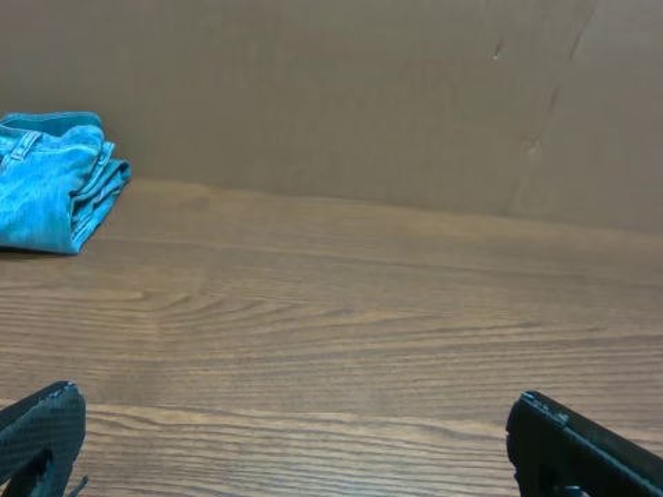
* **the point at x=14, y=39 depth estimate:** 47.4cm.
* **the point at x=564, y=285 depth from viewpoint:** 52.3cm.
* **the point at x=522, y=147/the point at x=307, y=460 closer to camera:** The point at x=307, y=460.
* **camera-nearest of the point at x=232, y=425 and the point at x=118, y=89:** The point at x=232, y=425.
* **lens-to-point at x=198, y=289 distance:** 39.6cm.
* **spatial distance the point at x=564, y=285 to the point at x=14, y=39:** 67.7cm.
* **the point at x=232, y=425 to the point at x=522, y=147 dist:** 53.4cm.
